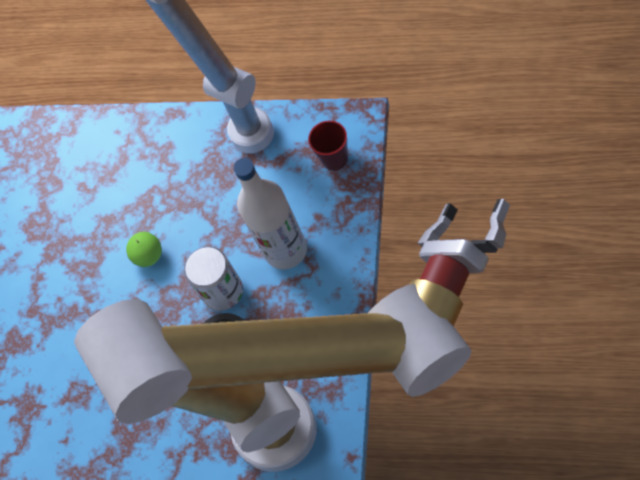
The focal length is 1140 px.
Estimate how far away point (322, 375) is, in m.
1.435
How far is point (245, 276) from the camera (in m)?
1.936
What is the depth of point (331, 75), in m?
2.970
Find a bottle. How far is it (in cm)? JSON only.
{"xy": [269, 218], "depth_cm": 175.9}
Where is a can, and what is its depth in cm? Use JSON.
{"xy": [213, 278], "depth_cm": 182.2}
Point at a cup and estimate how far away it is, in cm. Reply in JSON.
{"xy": [329, 144], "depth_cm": 199.5}
